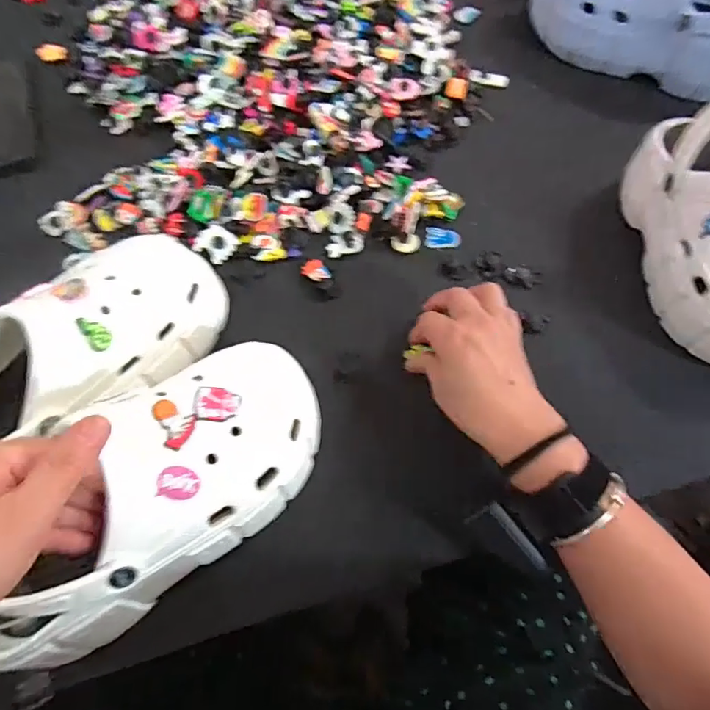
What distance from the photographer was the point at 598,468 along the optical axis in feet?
1.075

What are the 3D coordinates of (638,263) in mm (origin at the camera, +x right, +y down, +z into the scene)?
(271, -86, 478)

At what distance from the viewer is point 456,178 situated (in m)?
0.739

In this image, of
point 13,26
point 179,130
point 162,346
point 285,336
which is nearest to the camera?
point 162,346

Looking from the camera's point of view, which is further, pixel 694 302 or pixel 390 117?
pixel 390 117

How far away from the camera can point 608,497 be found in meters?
0.317

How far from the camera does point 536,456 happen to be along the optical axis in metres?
0.330

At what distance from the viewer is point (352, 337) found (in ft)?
1.632

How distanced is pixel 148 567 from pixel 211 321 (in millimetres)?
197

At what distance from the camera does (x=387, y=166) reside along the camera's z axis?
545mm

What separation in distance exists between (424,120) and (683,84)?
0.302 m

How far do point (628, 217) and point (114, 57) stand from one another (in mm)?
581

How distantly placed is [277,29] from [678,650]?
2.305 feet

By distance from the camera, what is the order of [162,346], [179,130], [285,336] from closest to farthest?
[162,346] → [285,336] → [179,130]

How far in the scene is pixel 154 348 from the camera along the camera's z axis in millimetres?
394

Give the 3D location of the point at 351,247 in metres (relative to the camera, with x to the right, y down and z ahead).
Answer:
(-0.002, -0.100, 0.496)

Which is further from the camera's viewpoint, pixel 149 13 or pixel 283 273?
pixel 149 13

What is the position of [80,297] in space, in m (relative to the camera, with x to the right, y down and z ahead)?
(-0.182, -0.037, 0.361)

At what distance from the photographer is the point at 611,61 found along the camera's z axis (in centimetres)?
57.9

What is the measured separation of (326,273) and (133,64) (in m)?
0.350

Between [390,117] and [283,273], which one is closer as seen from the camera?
[283,273]

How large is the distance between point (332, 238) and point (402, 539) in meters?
0.282

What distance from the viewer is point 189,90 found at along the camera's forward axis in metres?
0.590
